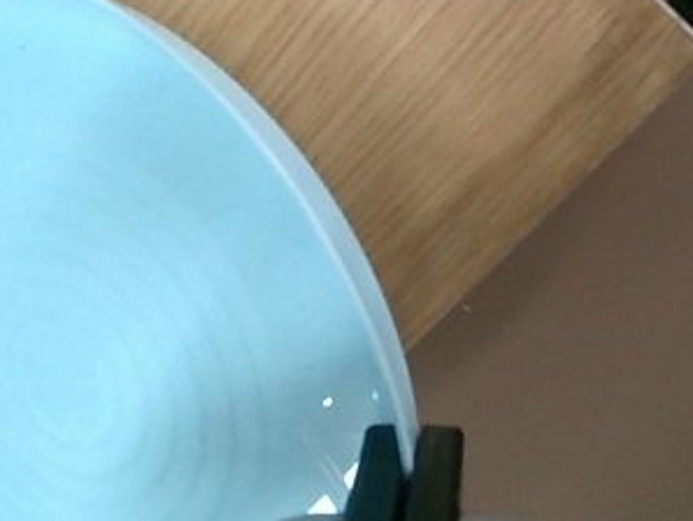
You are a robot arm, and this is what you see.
For point [310, 156] and point [540, 487], which is farther from the camera? -> Point [540, 487]
Do you think the plate at [31, 315] or point [333, 336] is closer to the camera? -> Point [333, 336]
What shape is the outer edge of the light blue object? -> Curved, like part of a circle
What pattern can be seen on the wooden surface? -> It has fine, roughly parallel wood grain lines.
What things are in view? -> Light blue dish, wooden surface, brown surface, dark gripper fingers
